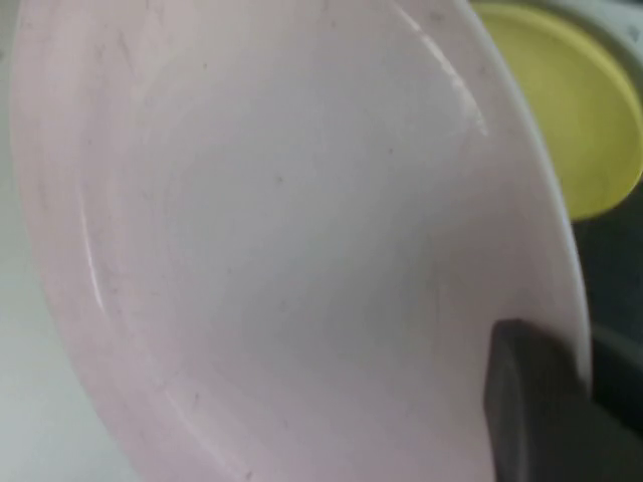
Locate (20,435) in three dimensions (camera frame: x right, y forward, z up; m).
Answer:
(-0.229, 0.478, -0.147)

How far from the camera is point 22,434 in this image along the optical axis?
47.8 cm

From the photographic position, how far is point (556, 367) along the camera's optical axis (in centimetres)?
9.3

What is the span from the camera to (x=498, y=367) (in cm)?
11.4

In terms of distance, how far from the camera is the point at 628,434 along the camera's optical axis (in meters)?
0.074

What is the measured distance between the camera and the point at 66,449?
46.9 centimetres

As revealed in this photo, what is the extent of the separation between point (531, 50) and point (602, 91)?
0.159 ft

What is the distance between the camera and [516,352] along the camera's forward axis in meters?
0.103

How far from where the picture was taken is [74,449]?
46.9 centimetres

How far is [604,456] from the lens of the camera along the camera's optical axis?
69 mm

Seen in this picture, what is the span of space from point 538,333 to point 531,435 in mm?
33

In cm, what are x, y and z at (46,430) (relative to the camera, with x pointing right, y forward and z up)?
(-20.8, 47.7, -14.2)

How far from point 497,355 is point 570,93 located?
0.306 meters

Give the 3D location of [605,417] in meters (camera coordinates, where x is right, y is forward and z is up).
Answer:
(0.037, 0.079, -0.022)

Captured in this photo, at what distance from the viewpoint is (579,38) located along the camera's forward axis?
1.168ft

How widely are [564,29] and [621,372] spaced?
317 millimetres
